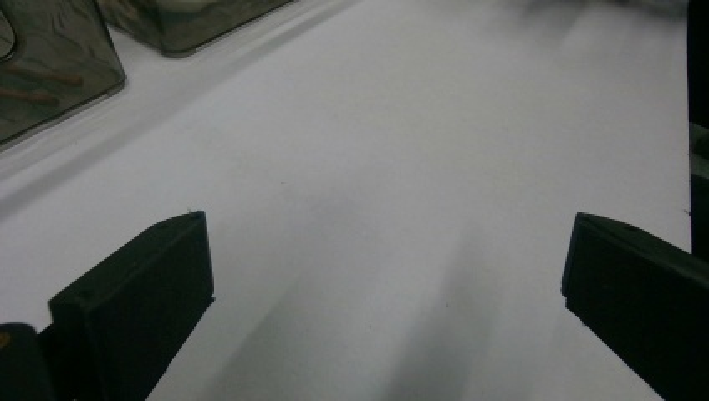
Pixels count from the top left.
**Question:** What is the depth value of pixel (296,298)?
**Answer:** Pixel (296,298) sits about 126 millimetres away.

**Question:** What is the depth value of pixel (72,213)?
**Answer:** Pixel (72,213) sits about 133 millimetres away.

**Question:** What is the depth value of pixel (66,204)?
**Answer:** Pixel (66,204) sits about 135 millimetres away.

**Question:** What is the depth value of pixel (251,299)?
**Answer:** Pixel (251,299) sits about 123 millimetres away.

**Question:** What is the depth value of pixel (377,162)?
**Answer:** Pixel (377,162) sits about 170 millimetres away.

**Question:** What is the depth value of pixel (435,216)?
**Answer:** Pixel (435,216) sits about 156 millimetres away.

